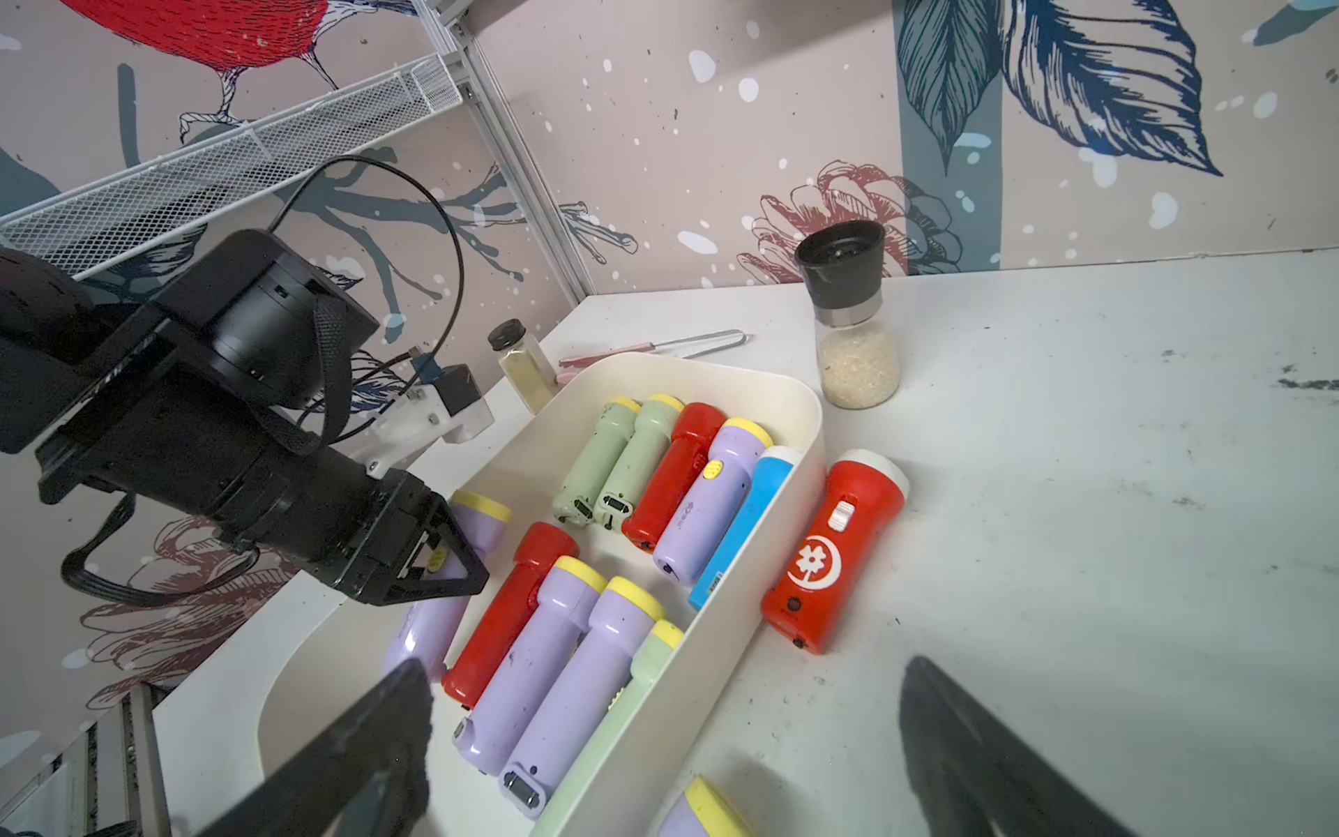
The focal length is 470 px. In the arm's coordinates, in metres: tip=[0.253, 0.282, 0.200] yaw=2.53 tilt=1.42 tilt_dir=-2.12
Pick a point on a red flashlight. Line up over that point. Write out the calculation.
Red flashlight: pixel (835, 552)
Spot straight below the gripper: below the image
Offset right in the image ~ 0.048 m
Offset up in the image ~ 0.132 m
Image right, in the arm's axes = (cos(yaw), sin(yaw)) = (cos(2.53), sin(2.53)) = (-0.819, 0.574)
Image up, in the arm's axes = (-sin(yaw), cos(yaw)) = (-0.574, -0.819)
Move = offset right * image right + offset up * image up = 0.048 * (-0.819, 0.574) + 0.132 * (-0.574, -0.819) = (-0.115, -0.081) m
New position = tip + move = (0.253, 0.282) + (-0.115, -0.081) = (0.138, 0.201) m
Distance to move = sqrt((-0.115)**2 + (-0.081)**2) = 0.141 m
Lined up already (within 0.02 m)? 0.141 >= 0.02, so no
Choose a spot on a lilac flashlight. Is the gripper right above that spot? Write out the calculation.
Lilac flashlight: pixel (425, 634)
Spot straight below the gripper: below the image
Offset right in the image ~ -0.231 m
Offset up in the image ~ 0.131 m
Image right, in the arm's axes = (cos(yaw), sin(yaw)) = (cos(2.53), sin(2.53)) = (-0.819, 0.574)
Image up, in the arm's axes = (-sin(yaw), cos(yaw)) = (-0.574, -0.819)
Move = offset right * image right + offset up * image up = -0.231 * (-0.819, 0.574) + 0.131 * (-0.574, -0.819) = (0.114, -0.240) m
New position = tip + move = (0.253, 0.282) + (0.114, -0.240) = (0.367, 0.042) m
Distance to move = sqrt(0.114**2 + (-0.240)**2) = 0.266 m
Lined up (within 0.02 m)? 0.266 >= 0.02, so no
